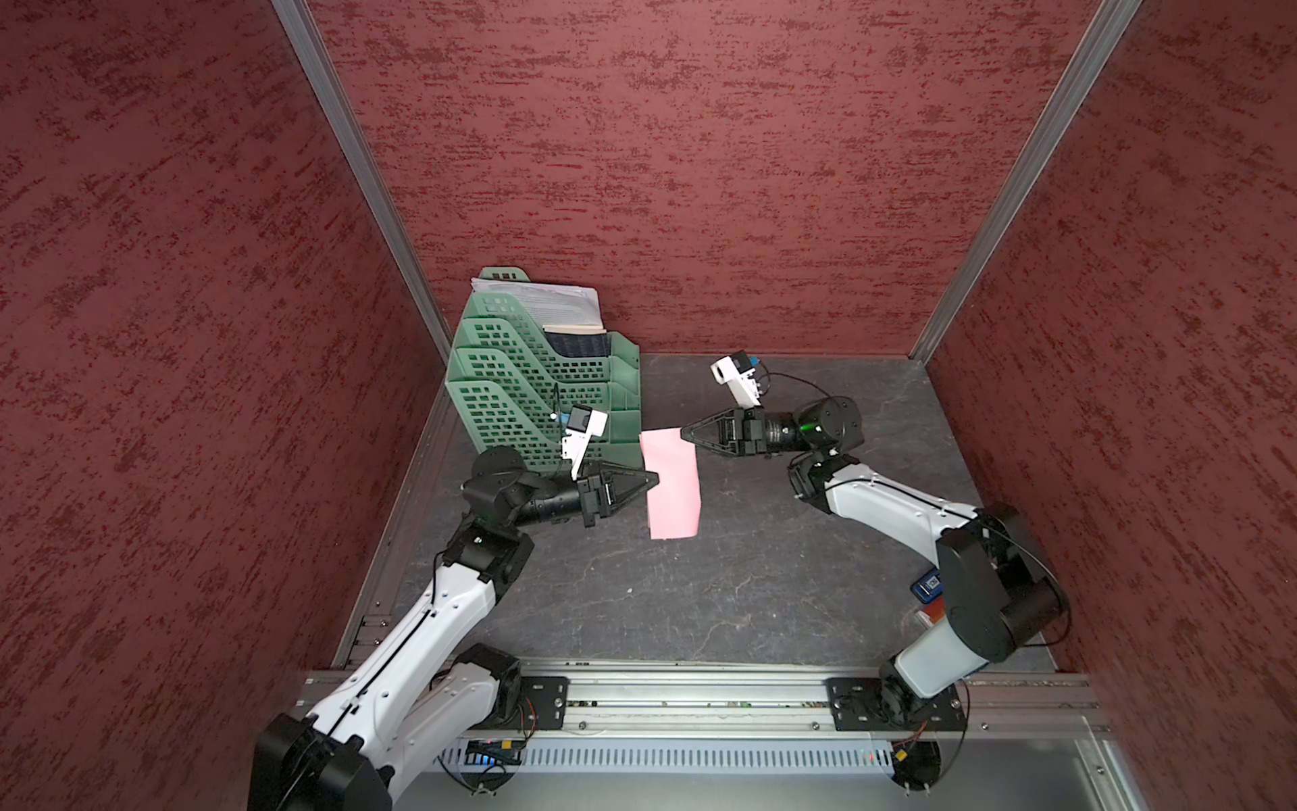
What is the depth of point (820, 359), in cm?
124.3
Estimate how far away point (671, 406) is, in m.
1.144
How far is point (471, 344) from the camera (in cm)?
95.4
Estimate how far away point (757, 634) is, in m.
0.826
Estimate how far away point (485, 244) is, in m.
1.024
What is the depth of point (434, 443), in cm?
109.3
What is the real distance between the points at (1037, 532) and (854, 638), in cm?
39.0
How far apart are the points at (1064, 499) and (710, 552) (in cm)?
60.7
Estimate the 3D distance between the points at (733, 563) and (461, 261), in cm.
84.3
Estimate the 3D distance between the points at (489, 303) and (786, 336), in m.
0.705
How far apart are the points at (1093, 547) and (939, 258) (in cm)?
61.4
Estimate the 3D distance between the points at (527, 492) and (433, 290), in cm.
74.3
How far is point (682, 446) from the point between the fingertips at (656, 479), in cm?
5.7
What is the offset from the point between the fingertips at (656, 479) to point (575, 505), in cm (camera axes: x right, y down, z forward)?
-9.7, 2.3, -5.4
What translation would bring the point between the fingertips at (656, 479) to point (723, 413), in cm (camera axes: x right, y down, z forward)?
9.0, -8.6, 1.1
